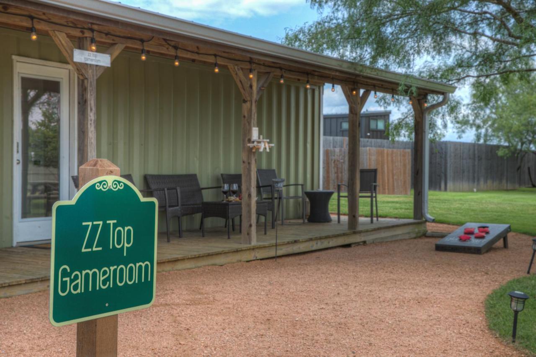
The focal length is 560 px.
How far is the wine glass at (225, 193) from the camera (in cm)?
676.6
